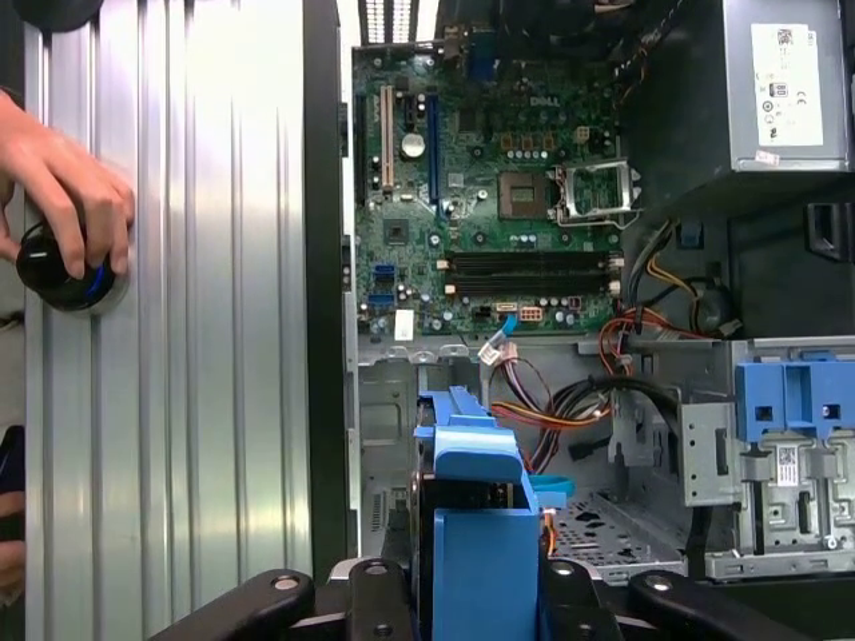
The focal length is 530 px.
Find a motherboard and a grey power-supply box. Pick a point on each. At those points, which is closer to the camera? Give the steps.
Motherboard: pixel (485, 163), depth ~ 45.4 cm
Grey power-supply box: pixel (738, 119), depth ~ 32.5 cm
Compare the depths: 32.5 < 45.4
Closer: grey power-supply box
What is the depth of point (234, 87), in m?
0.459
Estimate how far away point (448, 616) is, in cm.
10.3
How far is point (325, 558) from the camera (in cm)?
28.2
